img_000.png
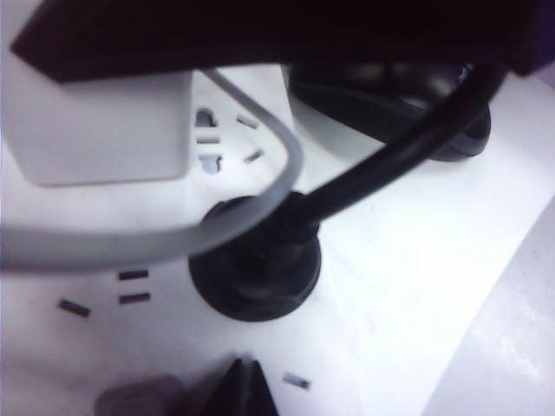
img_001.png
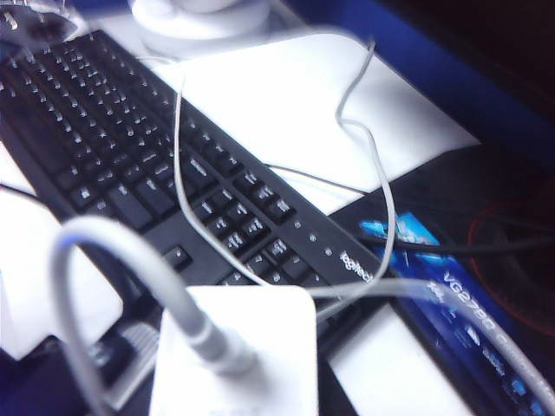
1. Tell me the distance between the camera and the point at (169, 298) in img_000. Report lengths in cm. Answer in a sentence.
The image puts the point at (169, 298) in img_000 at a depth of 11 cm.
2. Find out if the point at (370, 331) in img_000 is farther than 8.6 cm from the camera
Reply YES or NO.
YES
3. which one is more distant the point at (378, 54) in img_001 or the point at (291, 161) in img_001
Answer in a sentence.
Of the two, the point at (378, 54) in img_001 and the point at (291, 161) in img_001, the farther is the point at (378, 54) in img_001.
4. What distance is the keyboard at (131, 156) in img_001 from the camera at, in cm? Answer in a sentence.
The distance from the camera to the keyboard at (131, 156) in img_001 comes out to 34 cm.
